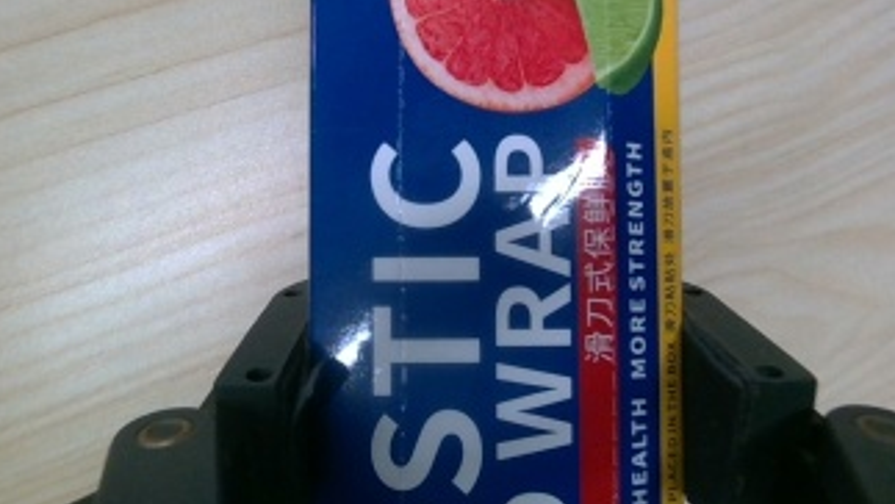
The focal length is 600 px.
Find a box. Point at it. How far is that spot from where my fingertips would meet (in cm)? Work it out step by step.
Where the fingertips would meet: at (481, 322), depth ~ 11.4 cm
Box: at (497, 278), depth ~ 8.4 cm
Ahead = object depth - fingertip depth = 8.4 - 11.4 = -3.0 cm
Right of the fingertips ~ 0.0 cm
Down from the fingertips ~ -0.8 cm
Distance = sqrt(ahead**2 + right**2 + down**2) = sqrt((-3.0)**2 + 0.0**2 + (-0.8)**2) = 3.1 cm
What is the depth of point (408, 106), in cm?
8.5
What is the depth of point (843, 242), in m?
0.165
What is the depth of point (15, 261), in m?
0.134
